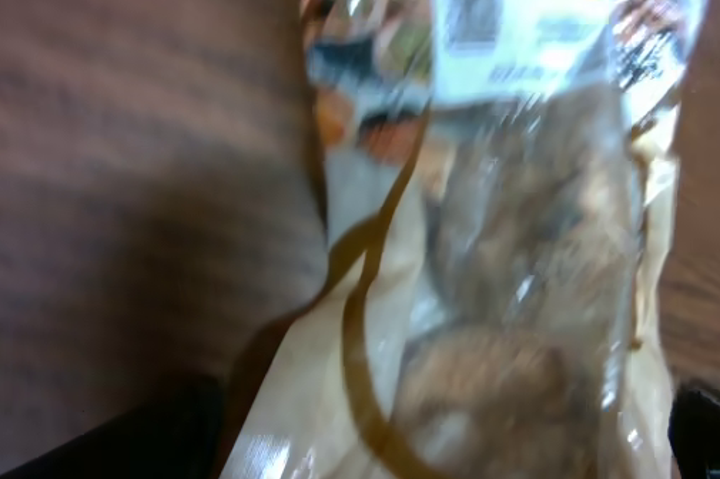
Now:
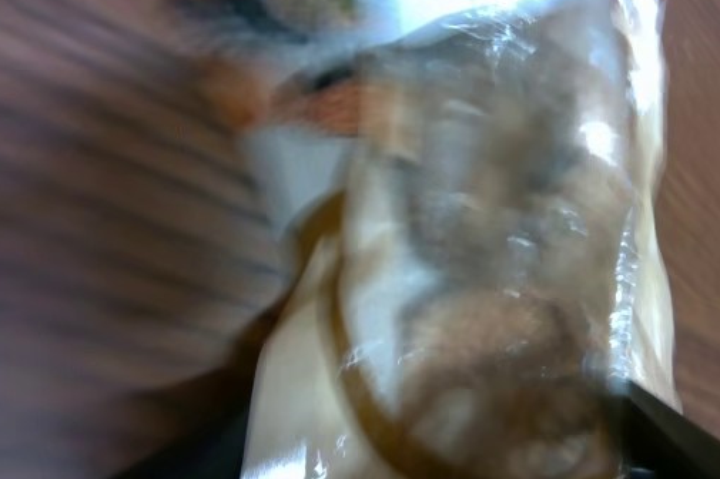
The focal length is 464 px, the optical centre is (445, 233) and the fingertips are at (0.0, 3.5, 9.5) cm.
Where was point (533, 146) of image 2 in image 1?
[548, 200]
